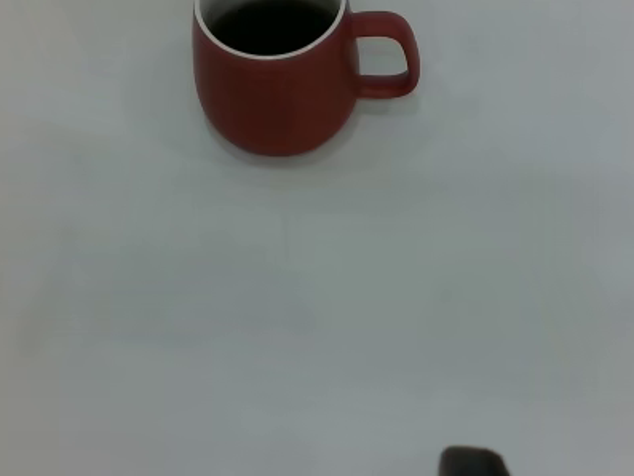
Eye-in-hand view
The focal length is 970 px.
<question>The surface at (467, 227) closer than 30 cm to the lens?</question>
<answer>no</answer>
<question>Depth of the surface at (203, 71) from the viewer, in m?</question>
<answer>around 0.532 m</answer>
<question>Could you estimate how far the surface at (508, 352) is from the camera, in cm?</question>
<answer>around 51.8 cm</answer>
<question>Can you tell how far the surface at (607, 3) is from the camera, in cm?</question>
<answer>around 63.5 cm</answer>
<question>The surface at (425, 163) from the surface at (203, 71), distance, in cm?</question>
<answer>around 14.2 cm</answer>
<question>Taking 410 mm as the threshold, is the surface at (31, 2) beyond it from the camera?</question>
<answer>yes</answer>
